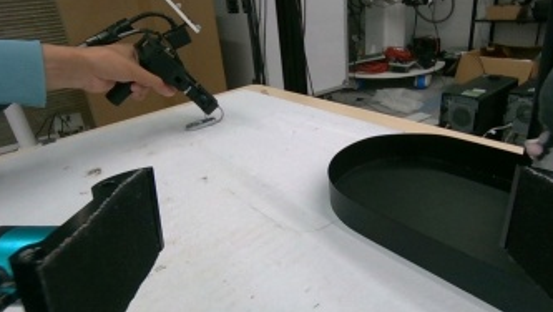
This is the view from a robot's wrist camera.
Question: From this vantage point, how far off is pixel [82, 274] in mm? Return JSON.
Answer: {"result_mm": 61}

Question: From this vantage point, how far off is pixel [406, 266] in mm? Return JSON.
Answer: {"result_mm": 252}

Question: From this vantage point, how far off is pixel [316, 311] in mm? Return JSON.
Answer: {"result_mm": 228}

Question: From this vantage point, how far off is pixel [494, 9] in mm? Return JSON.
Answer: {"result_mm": 2657}

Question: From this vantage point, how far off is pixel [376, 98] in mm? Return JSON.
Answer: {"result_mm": 2686}

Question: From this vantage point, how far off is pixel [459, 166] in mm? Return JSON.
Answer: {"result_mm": 356}

